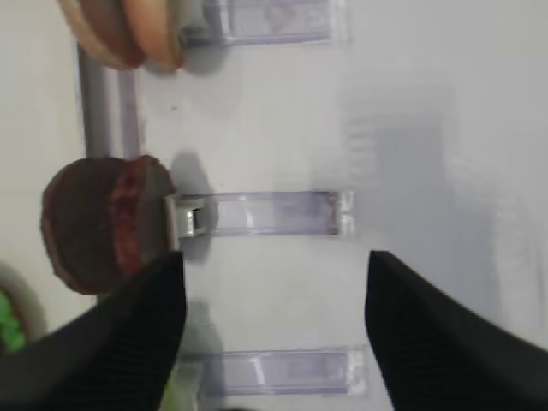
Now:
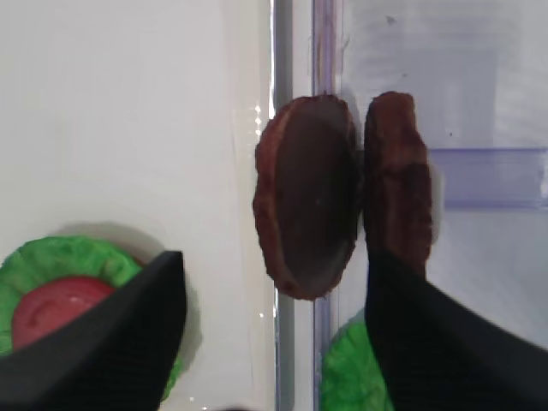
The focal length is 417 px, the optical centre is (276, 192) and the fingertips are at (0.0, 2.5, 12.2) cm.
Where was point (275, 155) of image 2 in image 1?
[50, 194]
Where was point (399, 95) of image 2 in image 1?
[144, 157]
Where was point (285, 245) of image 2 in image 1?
[62, 253]
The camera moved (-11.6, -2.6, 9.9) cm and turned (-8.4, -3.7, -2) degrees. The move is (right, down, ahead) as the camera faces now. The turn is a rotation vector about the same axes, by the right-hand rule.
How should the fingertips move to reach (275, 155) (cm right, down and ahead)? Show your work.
Match in image 1: (50, 194)
Lens distortion: small
Without the rotation = (50, 194) rotated by (8.4, 3.7, 2) degrees = (83, 126)
Shift in x = 83 − 275 = -192 px
Pixels from centre = 83 − 276 = -193 px
Depth = (focal length × move right − pixels from centre × move ahead) / shift = (417 × (-11.6) − (-193) × 9.9) / (-192) = (-4837.2 − (-1910.7)) / (-192) = -2926.5 / (-192) = 15.2 cm
Right of the camera = (x − centre x) × depth / focal length = (275 − 276) × 15.2 / 417 = 0.0 cm
Down from the camera = (y − centre y) × depth / focal length = (155 − 192) × 15.2 / 417 = -1.3 cm
From the fingertips = (right, down, depth) − fingertips = (0.0, -1.3, 15.2) − (0.0, 2.5, 12.2) = (0.0, -3.8, 3.0) cm
Would the fingertips close on that exact spot? no
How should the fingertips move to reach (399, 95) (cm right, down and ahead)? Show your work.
Match in image 1: (144, 157)
Lens distortion: small
Without the rotation = (144, 157) rotated by (8.4, 3.7, 2) degrees = (173, 91)
Shift in x = 173 − 399 = -226 px
Pixels from centre = 173 − 276 = -103 px
Depth = (focal length × move right − pixels from centre × move ahead) / shift = (417 × (-11.6) − (-103) × 9.9) / (-226) = (-4837.2 − (-1019.7)) / (-226) = -3817.5 / (-226) = 16.9 cm
Right of the camera = (x − centre x) × depth / focal length = (399 − 276) × 16.9 / 417 = 5.0 cm
Down from the camera = (y − centre y) × depth / focal length = (95 − 192) × 16.9 / 417 = -3.9 cm
From the fingertips = (right, down, depth) − fingertips = (5.0, -3.9, 16.9) − (0.0, 2.5, 12.2) = (5.0, -6.4, 4.7) cm
Would the fingertips close on that exact spot? no
